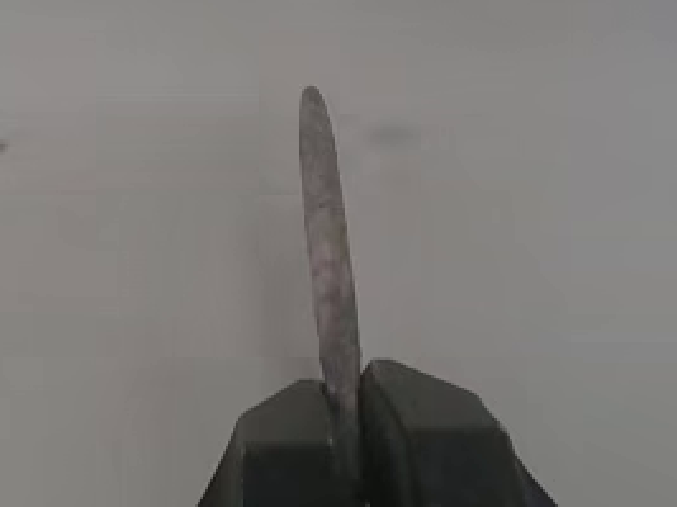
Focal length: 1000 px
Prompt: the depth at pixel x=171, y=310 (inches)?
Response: 5.0

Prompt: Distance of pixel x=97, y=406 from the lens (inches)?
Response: 4.6

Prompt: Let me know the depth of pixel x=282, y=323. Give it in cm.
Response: 12.6

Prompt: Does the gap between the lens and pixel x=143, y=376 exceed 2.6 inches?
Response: Yes.

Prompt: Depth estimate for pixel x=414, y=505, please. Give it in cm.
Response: 7.2

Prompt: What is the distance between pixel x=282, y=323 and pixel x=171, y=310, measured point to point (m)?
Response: 0.014

